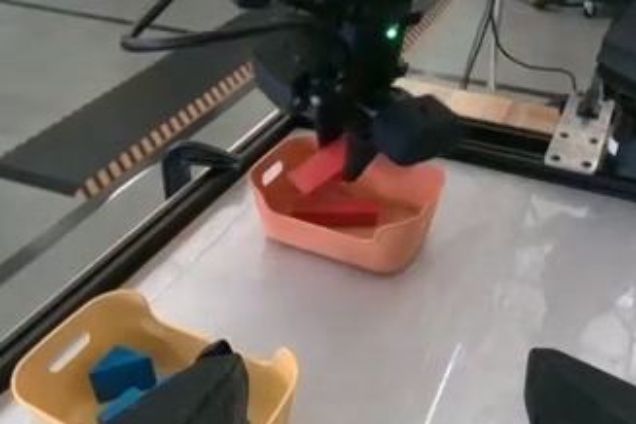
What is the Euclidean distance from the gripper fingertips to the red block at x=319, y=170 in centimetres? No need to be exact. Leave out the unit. 43
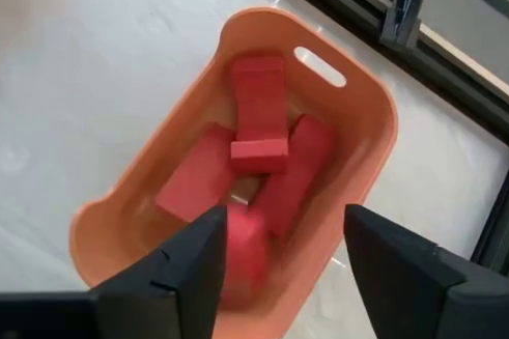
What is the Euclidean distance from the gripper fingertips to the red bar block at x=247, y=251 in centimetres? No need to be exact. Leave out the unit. 8
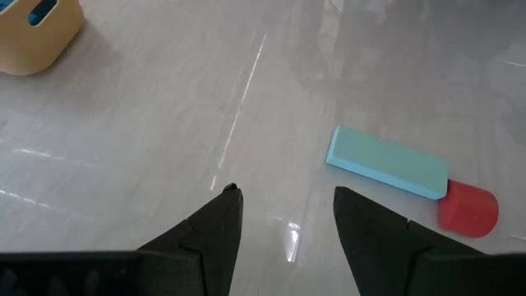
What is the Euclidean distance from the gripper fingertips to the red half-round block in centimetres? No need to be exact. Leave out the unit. 16
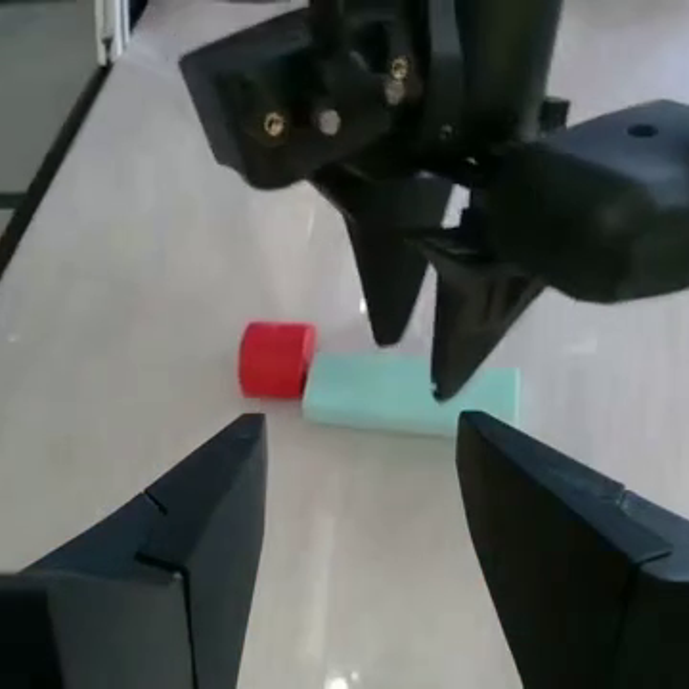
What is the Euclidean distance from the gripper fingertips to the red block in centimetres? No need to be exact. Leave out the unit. 17
